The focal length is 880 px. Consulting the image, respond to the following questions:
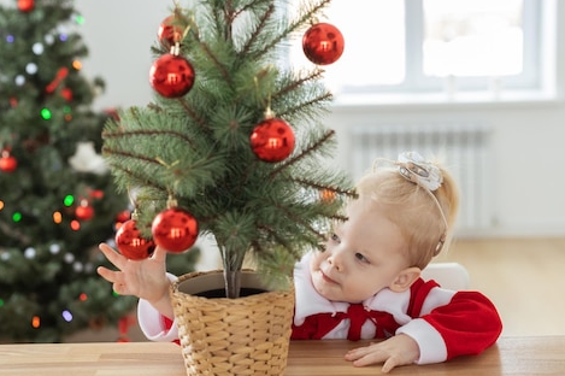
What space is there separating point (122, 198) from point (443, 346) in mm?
2253

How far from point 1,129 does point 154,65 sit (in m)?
2.34

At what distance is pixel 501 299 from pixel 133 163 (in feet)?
11.5

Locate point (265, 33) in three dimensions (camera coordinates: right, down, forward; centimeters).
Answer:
(-2, -20, 113)

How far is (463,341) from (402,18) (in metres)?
4.63

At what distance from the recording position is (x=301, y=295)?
1.52 metres

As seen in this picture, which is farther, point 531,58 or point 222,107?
point 531,58

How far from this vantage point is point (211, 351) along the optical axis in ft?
3.74

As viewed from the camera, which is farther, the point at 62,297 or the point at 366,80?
the point at 366,80

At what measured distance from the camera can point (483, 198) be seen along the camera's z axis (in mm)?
5488

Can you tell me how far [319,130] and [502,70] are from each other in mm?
4880

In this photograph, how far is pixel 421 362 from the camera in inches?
50.2

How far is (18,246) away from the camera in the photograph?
3.31 m

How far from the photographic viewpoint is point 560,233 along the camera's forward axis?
556cm

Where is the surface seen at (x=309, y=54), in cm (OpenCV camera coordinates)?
(3, -17, 114)

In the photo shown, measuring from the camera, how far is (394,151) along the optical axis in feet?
18.3

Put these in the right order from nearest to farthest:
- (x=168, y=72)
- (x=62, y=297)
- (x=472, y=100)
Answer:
(x=168, y=72) → (x=62, y=297) → (x=472, y=100)

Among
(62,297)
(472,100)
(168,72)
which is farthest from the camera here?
(472,100)

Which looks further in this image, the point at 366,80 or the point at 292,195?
the point at 366,80

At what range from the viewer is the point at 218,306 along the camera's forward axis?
1.12 m

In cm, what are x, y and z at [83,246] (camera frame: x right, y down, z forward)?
(-76, 22, 334)

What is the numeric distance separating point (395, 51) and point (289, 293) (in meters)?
4.76

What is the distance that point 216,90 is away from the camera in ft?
3.63
